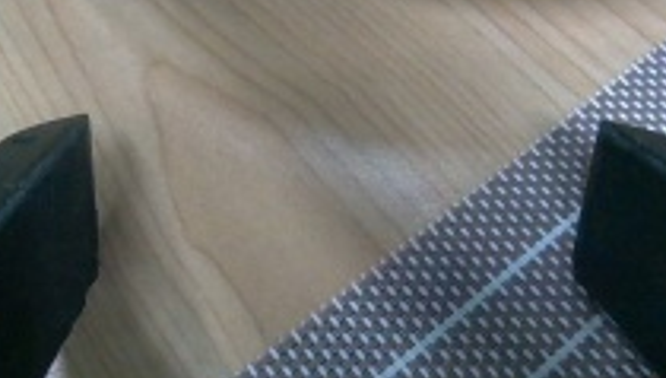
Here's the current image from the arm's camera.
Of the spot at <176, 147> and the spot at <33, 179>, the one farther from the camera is the spot at <176, 147>.
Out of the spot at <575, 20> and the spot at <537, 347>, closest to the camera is the spot at <537, 347>.
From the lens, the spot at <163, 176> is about 10.8 centimetres away.
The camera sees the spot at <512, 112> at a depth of 12.0 centimetres.
